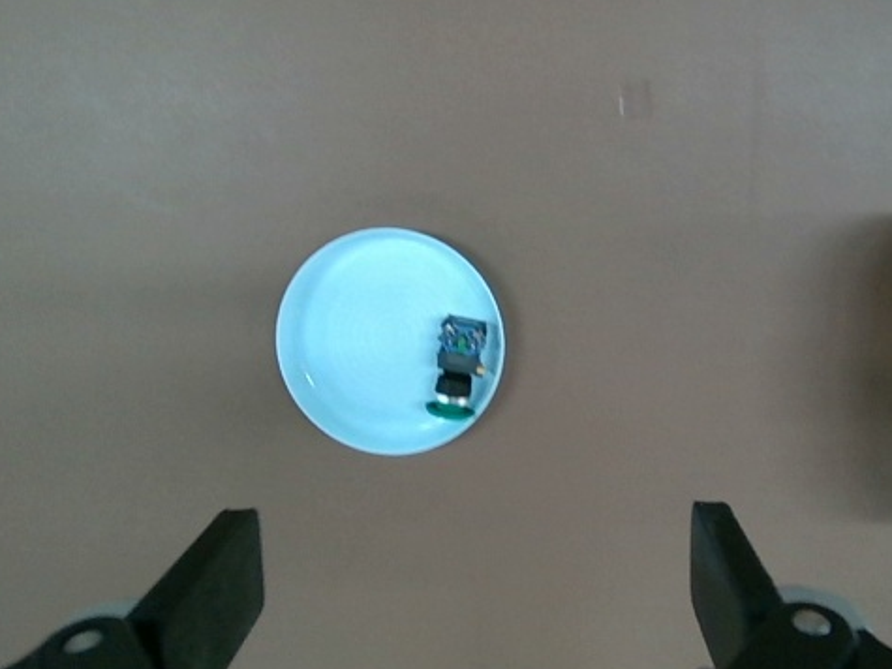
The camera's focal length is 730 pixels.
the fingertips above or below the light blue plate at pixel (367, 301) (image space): below
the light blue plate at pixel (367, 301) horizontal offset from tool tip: 0.12 metres to the left
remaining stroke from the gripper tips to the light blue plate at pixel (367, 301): 0.43 metres
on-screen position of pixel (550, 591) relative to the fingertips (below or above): below
